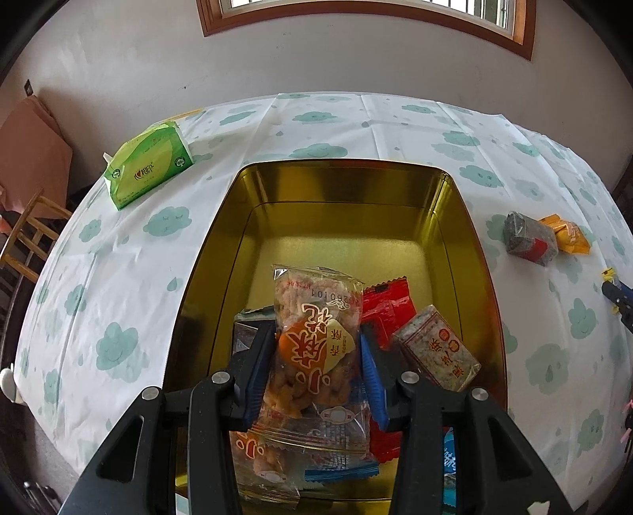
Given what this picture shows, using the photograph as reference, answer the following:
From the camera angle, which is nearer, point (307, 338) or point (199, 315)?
point (307, 338)

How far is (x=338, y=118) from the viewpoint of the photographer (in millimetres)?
329

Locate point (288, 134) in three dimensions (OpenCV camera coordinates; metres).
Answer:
(-0.038, -0.190, 0.308)

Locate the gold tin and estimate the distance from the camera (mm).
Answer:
(454, 221), 163 mm

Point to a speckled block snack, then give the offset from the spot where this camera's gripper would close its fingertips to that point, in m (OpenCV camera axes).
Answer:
[437,352], offset (0.064, 0.008, -0.020)

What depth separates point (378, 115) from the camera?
1.085 ft

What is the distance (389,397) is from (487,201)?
0.839ft

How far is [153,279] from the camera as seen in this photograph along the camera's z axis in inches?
7.67

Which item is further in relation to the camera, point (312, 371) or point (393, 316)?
point (393, 316)

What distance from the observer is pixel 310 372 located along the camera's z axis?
0.320 ft

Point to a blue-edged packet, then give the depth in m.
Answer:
(340, 471), 0.093 m

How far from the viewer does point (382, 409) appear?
67 mm

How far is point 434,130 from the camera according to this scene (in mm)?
305

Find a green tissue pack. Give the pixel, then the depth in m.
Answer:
[150, 166], 0.251 m

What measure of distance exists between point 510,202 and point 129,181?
0.49 m

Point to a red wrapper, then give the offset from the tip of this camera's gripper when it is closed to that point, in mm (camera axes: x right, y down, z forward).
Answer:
[390, 305], offset (49, -11, 23)

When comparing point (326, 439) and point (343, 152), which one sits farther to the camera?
point (343, 152)

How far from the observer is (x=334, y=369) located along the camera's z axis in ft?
0.33

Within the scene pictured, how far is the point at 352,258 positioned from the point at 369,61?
1072 millimetres

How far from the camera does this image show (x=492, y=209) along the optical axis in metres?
0.21

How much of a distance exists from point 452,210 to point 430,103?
386 millimetres

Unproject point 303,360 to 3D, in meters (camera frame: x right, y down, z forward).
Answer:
(-0.005, 0.039, 0.098)
